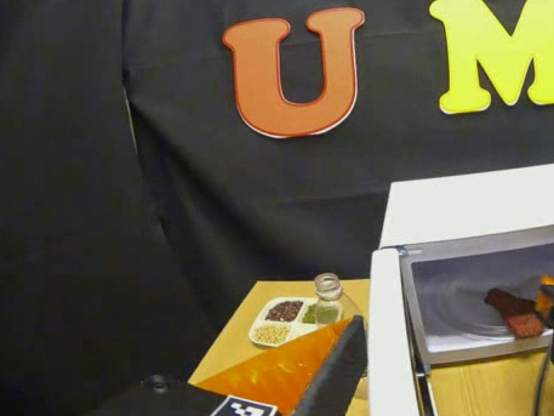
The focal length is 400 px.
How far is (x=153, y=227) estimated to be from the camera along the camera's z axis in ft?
2.881

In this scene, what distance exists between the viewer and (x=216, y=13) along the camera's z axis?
0.779 metres

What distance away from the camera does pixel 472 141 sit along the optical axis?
2.295 feet

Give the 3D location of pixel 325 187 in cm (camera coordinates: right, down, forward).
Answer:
(10.1, -4.8, 80.3)

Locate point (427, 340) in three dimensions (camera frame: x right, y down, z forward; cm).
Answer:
(18.7, 21.3, 48.3)

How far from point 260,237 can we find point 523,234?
1.990 feet

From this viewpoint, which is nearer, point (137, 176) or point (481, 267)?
point (481, 267)

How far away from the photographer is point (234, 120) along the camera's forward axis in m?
0.821

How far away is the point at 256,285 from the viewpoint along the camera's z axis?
2.750 ft

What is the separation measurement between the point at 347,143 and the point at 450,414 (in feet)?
1.932

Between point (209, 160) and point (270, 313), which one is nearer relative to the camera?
point (270, 313)

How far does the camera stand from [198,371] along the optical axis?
0.568 m

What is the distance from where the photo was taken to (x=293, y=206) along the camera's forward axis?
0.831m

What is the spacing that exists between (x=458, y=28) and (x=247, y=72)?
1.511ft

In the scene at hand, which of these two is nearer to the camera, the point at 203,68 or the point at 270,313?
the point at 270,313

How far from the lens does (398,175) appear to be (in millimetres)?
757

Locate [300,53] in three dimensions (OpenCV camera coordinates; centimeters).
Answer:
(2.7, -35.5, 75.6)

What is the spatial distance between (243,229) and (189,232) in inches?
5.48

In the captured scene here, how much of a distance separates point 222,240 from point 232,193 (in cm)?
13.3

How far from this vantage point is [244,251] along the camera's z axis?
0.905m

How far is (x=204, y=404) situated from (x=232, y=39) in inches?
32.74

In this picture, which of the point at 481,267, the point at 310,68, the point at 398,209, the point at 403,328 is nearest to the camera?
the point at 403,328

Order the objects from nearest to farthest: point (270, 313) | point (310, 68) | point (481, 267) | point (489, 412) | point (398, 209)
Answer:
point (489, 412), point (398, 209), point (481, 267), point (270, 313), point (310, 68)
